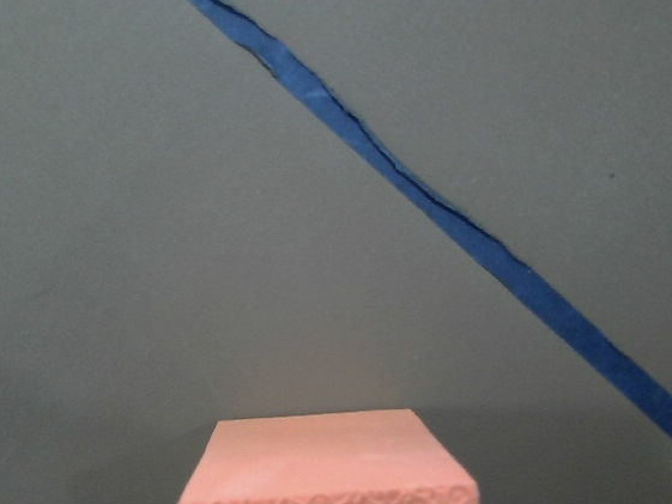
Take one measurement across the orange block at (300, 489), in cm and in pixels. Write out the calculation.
Real size ≈ 6.1 cm
Endpoints: (185, 489), (477, 489)
Apparent size = 477 - 185 = 292 px
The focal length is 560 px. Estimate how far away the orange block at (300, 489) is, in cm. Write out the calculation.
Depth = focal length * real size / apparent size = 560 * 6.1 / 292 = 11.7 cm
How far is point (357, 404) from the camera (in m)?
0.17
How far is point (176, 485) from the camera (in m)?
0.17
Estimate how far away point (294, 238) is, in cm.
17.3
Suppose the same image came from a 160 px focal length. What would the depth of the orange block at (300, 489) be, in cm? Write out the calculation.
Depth = focal length * real size / apparent size = 160 * 6.1 / 292 = 3.3 cm
